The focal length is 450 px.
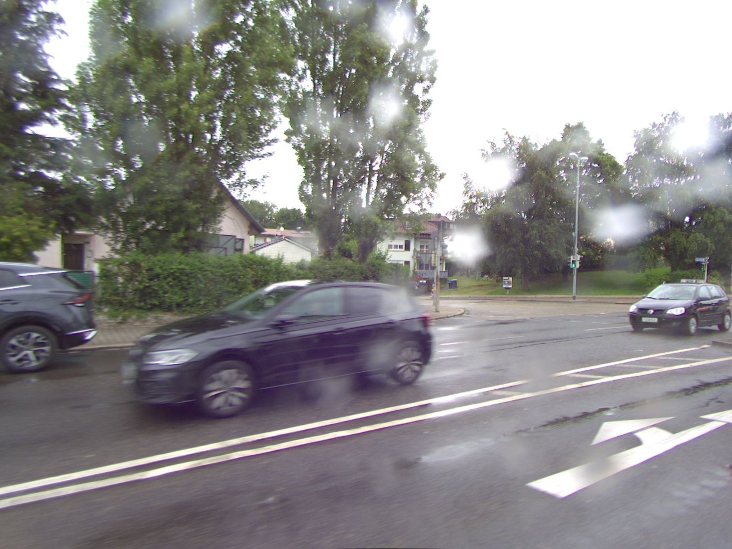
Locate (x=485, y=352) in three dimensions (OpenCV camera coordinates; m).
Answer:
(2.23, 1.41, 8.27)

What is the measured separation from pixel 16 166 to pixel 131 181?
12.0 ft

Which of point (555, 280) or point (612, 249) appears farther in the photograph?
point (555, 280)

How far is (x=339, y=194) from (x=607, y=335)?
34.0 ft

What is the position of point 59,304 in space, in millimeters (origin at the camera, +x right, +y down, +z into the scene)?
(-4797, 449, 7367)

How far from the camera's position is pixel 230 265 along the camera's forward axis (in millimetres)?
12935

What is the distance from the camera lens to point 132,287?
457 inches

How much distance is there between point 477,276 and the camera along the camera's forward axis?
202 ft

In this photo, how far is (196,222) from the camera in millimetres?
13620

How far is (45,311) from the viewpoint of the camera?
284 inches

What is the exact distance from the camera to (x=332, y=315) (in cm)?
563

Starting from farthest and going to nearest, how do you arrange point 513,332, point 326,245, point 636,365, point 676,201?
point 676,201, point 326,245, point 513,332, point 636,365

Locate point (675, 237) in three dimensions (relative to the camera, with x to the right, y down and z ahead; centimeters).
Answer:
(2844, -330, 3984)

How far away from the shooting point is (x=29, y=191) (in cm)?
1254

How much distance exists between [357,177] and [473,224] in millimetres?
29194

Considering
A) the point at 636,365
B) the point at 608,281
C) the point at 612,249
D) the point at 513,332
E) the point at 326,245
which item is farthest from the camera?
the point at 608,281

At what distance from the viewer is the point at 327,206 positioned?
1833 cm

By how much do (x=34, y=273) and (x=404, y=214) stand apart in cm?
1535

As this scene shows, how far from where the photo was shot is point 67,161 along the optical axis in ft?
36.0

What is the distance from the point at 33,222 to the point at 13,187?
5.44 feet

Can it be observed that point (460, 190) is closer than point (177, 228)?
No

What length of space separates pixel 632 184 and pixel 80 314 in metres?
54.1

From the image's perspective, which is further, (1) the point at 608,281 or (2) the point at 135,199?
(1) the point at 608,281
